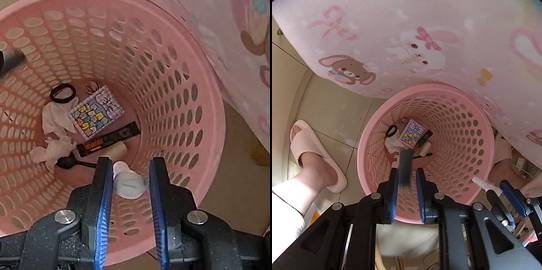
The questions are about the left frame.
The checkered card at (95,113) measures 2.9 in across.
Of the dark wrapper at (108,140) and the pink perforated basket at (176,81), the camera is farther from the dark wrapper.
